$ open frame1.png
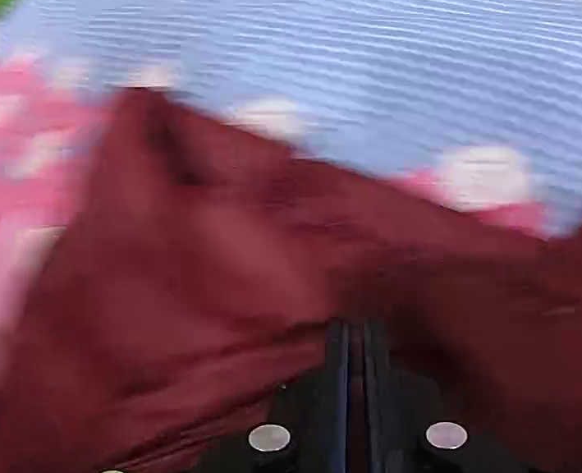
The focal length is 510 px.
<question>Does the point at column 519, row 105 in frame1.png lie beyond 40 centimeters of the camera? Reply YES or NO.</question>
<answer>NO</answer>
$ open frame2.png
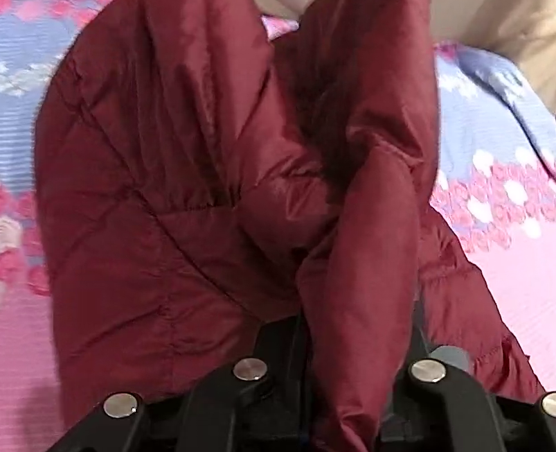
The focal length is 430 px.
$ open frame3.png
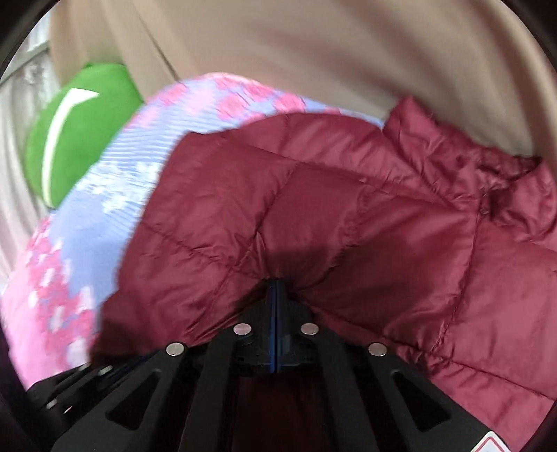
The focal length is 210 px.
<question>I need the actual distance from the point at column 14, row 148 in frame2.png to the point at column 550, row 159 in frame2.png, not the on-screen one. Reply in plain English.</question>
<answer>In the real scene, the point at column 14, row 148 in frame2.png and the point at column 550, row 159 in frame2.png are separated by 69.6 centimeters, point to point.</answer>
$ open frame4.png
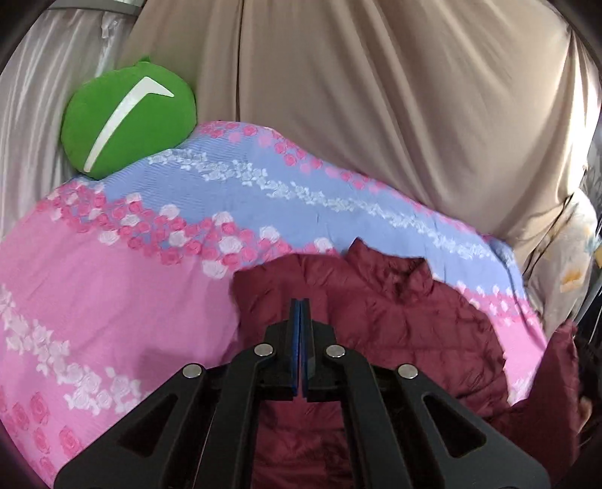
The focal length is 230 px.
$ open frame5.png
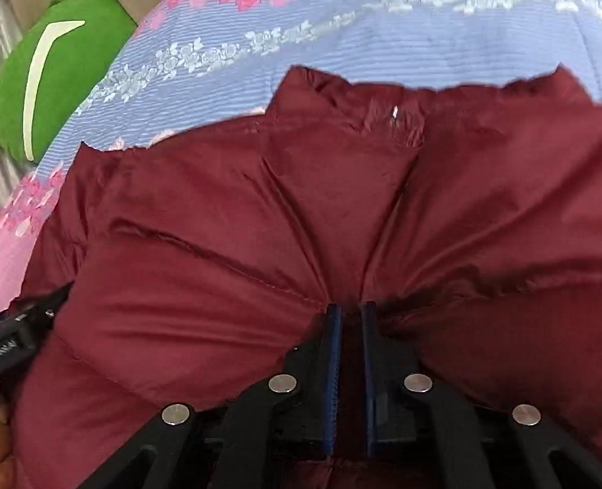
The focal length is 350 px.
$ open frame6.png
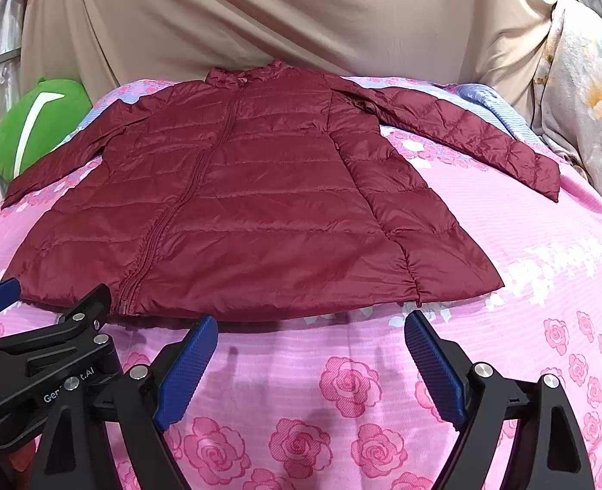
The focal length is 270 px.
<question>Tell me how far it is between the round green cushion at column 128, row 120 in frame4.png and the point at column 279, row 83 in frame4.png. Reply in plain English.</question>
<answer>Going straight from the round green cushion at column 128, row 120 in frame4.png to the point at column 279, row 83 in frame4.png covers 36.1 centimeters.</answer>
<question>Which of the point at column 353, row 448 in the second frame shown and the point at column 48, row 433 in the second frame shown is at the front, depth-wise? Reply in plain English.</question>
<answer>Comparing how far the point at column 353, row 448 in the second frame shown and the point at column 48, row 433 in the second frame shown are from the camera, the nearer is the point at column 353, row 448 in the second frame shown.</answer>
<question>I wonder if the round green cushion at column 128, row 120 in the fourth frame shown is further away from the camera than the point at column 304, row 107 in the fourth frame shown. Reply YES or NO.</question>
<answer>NO</answer>
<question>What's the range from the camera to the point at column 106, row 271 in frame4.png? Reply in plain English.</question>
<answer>In camera coordinates, the point at column 106, row 271 in frame4.png has a depth of 25.0 centimeters.</answer>
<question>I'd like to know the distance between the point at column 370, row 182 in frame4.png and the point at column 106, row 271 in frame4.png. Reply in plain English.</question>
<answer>distance from the point at column 370, row 182 in frame4.png to the point at column 106, row 271 in frame4.png is roughly 64.3 centimeters</answer>
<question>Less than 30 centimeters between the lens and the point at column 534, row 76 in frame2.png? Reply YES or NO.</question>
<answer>NO</answer>
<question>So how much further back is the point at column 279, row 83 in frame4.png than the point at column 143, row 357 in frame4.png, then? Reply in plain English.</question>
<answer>Compared with the point at column 143, row 357 in frame4.png, the point at column 279, row 83 in frame4.png is farther from the lens by 25.7 centimeters.</answer>
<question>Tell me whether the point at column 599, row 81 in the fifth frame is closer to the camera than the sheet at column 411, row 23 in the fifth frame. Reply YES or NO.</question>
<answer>YES</answer>
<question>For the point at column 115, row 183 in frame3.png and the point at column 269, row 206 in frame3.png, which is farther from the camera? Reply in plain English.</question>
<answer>Of the point at column 115, row 183 in frame3.png and the point at column 269, row 206 in frame3.png, the more remote from the camera is the point at column 115, row 183 in frame3.png.</answer>
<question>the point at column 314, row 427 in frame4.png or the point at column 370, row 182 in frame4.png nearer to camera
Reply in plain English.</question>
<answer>When the point at column 314, row 427 in frame4.png and the point at column 370, row 182 in frame4.png are compared by distance to the camera, the closer is the point at column 314, row 427 in frame4.png.</answer>
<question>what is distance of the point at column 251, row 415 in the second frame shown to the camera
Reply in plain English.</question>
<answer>The z-distance from the camera to the point at column 251, row 415 in the second frame shown is 7.2 centimeters.</answer>
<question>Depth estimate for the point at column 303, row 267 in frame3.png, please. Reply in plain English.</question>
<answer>The point at column 303, row 267 in frame3.png lies at roughly 11.9 centimeters from the camera.</answer>
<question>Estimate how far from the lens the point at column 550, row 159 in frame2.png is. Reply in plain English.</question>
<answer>The camera sees the point at column 550, row 159 in frame2.png at a depth of 55.4 centimeters.</answer>
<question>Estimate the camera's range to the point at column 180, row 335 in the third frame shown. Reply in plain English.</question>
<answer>The distance between the lens and the point at column 180, row 335 in the third frame shown is 11.4 centimeters.</answer>
